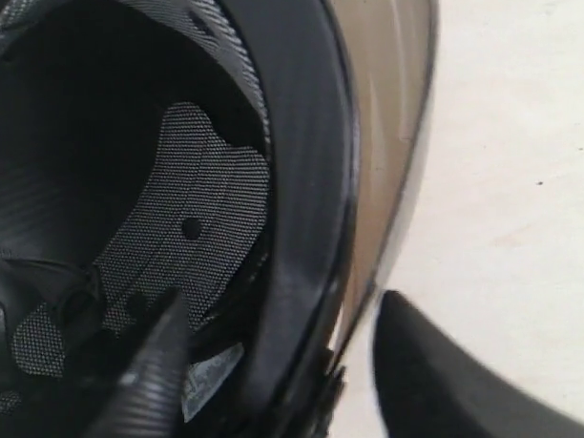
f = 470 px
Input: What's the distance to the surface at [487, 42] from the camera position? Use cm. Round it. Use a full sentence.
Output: Looking through the camera, the surface at [487, 42] is about 20 centimeters away.
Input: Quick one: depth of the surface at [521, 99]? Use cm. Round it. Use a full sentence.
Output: As far as I can tell, the surface at [521, 99] is 20 centimeters from the camera.
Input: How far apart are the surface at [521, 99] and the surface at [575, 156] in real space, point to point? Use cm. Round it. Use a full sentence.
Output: The direct distance between the surface at [521, 99] and the surface at [575, 156] works out to 3 centimeters.
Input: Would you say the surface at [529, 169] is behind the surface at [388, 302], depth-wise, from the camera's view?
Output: yes
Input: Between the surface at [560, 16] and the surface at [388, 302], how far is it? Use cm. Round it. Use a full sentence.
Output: The surface at [560, 16] lies at a distance from the surface at [388, 302] of about 16 centimeters.
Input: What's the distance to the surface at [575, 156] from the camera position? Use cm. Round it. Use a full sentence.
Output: The camera depth at the surface at [575, 156] is 19 centimeters.
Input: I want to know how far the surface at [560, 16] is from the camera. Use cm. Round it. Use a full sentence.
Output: The distance from the camera to the surface at [560, 16] comes out to 19 centimeters.
